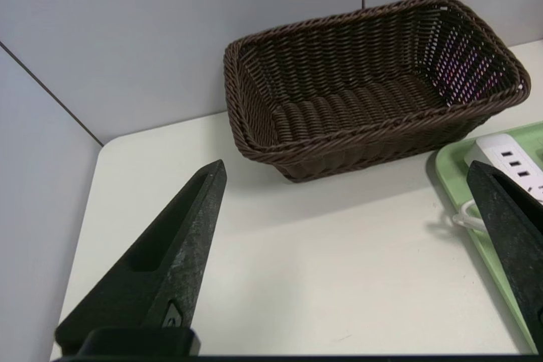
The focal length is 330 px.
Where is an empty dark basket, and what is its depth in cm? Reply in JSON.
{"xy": [371, 90], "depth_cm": 45.7}
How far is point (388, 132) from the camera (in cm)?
29.4
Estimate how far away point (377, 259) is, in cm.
32.7
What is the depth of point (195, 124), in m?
0.471
